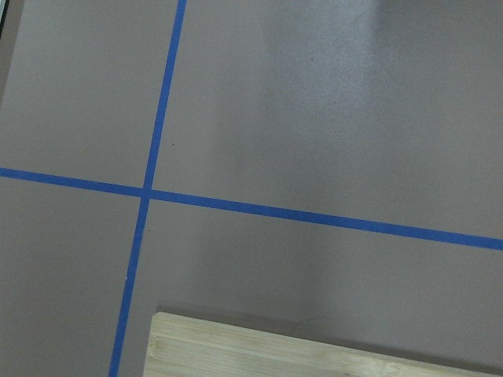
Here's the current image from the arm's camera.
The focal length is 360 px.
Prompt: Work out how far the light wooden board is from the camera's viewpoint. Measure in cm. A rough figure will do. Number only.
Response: 36

